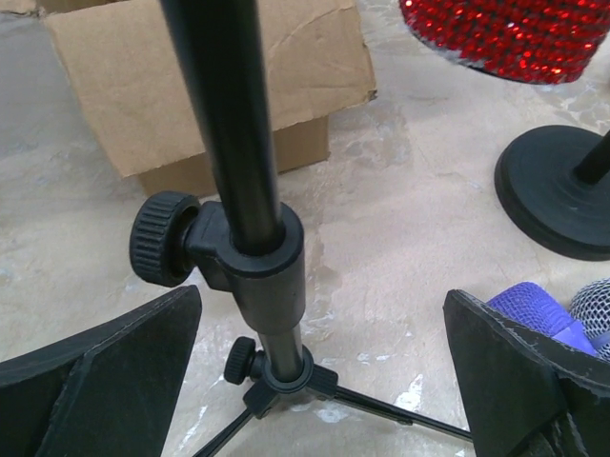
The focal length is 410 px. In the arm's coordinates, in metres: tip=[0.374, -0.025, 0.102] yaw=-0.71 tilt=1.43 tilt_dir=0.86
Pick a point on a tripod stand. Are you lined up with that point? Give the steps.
Tripod stand: pixel (233, 238)
Spot straight below the gripper: (323, 367)
Gap right in the picture: about -0.016 m
Gap up in the picture: about -0.019 m, ignoring height (the point only appears above the landing spot because of the viewpoint)
Picture right, in the arm's axes = (cos(yaw), sin(yaw)) = (cos(-0.71), sin(-0.71)) = (0.758, -0.652)
Picture up, in the arm's axes = (-sin(yaw), cos(yaw)) = (0.652, 0.758)
Move = gap right * picture right + gap up * picture up = -0.016 * (0.758, -0.652) + (-0.019) * (0.652, 0.758) = (-0.025, -0.004) m
Goal = tip + move = (0.374, -0.025) + (-0.025, -0.004) = (0.349, -0.029) m
Length of the move = sqrt((-0.025)^2 + (-0.004)^2) = 0.025 m
Lined up (within 0.02 m)? 0.025 >= 0.02, so no
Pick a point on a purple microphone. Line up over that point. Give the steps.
Purple microphone: pixel (522, 304)
Spot straight below the gripper: (323, 367)
Gap right in the picture: about 0.097 m
Gap up in the picture: about 0.019 m
Picture right, in the arm's axes = (cos(yaw), sin(yaw)) = (cos(-0.71), sin(-0.71)) = (0.758, -0.652)
Picture up, in the arm's axes = (-sin(yaw), cos(yaw)) = (0.652, 0.758)
Move = gap right * picture right + gap up * picture up = 0.097 * (0.758, -0.652) + 0.019 * (0.652, 0.758) = (0.086, -0.049) m
Goal = tip + move = (0.374, -0.025) + (0.086, -0.049) = (0.460, -0.074) m
Length of the move = sqrt(0.086^2 + (-0.049)^2) = 0.099 m
Lined up before the move (within 0.02 m)? 0.099 >= 0.02, so no
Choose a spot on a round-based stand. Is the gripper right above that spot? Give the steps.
Round-based stand: pixel (590, 221)
Spot straight below the gripper: (323, 367)
Gap right in the picture: about 0.171 m
Gap up in the picture: about 0.090 m
Picture right, in the arm's axes = (cos(yaw), sin(yaw)) = (cos(-0.71), sin(-0.71)) = (0.758, -0.652)
Picture up, in the arm's axes = (-sin(yaw), cos(yaw)) = (0.652, 0.758)
Move = gap right * picture right + gap up * picture up = 0.171 * (0.758, -0.652) + 0.090 * (0.652, 0.758) = (0.188, -0.043) m
Goal = tip + move = (0.374, -0.025) + (0.188, -0.043) = (0.562, -0.068) m
Length of the move = sqrt(0.188^2 + (-0.043)^2) = 0.193 m
Lined up (within 0.02 m)? 0.193 >= 0.02, so no
